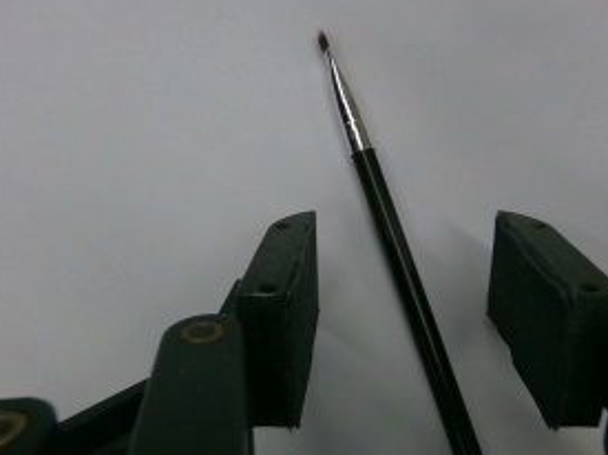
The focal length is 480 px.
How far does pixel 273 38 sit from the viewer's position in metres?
0.13

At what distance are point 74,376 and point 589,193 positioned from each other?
12.8 cm

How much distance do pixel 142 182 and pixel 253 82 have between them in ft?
0.12

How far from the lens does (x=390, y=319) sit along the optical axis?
109 millimetres

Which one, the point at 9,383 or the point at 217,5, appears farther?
the point at 217,5

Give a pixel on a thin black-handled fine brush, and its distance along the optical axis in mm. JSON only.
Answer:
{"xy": [394, 255], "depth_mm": 111}

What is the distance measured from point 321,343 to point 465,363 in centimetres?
3.3

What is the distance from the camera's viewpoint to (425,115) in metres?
0.12

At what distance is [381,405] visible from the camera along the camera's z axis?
0.10 metres

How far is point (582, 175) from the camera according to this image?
0.11 meters

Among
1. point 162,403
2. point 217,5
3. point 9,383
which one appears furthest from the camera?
point 217,5

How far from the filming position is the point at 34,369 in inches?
4.48

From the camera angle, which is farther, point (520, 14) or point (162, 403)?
point (520, 14)

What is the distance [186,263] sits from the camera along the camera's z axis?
117 mm

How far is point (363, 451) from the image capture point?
0.10 metres

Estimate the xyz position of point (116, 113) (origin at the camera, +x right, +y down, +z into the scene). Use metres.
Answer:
(-0.048, -0.029, 0.129)

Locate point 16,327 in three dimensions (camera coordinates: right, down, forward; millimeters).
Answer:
(-64, 23, 117)

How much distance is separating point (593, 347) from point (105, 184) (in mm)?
111
